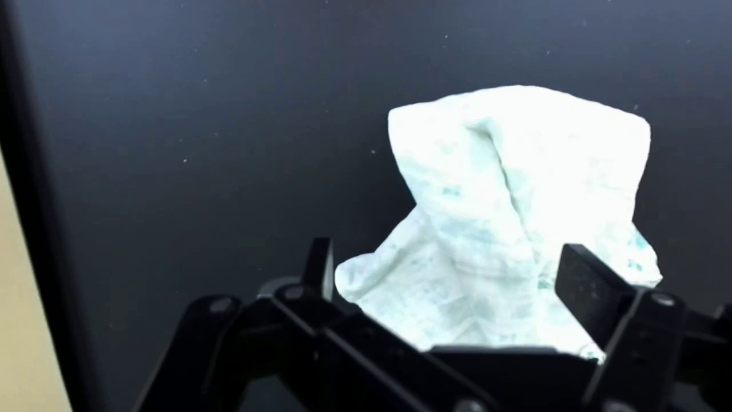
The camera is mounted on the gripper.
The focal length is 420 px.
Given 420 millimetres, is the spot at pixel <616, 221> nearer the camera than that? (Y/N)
Y

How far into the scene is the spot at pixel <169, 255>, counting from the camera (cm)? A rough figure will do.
29 centimetres

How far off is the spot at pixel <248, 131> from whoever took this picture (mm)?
257 millimetres

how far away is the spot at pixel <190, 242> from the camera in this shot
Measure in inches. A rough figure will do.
11 inches

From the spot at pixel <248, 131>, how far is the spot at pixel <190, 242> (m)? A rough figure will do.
0.09 metres

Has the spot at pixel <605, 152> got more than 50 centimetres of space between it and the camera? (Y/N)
N

